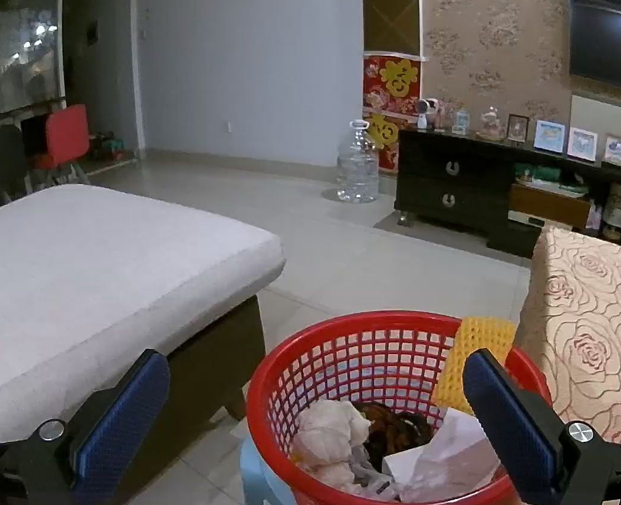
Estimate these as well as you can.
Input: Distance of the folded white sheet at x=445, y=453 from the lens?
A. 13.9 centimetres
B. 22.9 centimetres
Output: B
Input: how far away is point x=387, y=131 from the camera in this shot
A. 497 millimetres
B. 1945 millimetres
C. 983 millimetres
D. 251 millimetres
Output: B
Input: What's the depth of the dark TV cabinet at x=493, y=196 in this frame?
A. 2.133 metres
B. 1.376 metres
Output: B
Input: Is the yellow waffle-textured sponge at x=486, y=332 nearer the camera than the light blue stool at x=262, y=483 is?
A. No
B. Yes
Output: B
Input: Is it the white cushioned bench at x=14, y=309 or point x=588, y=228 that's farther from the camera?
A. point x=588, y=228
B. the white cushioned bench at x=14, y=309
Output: A
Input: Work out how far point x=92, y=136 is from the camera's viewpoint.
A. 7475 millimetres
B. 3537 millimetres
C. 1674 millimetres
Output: B
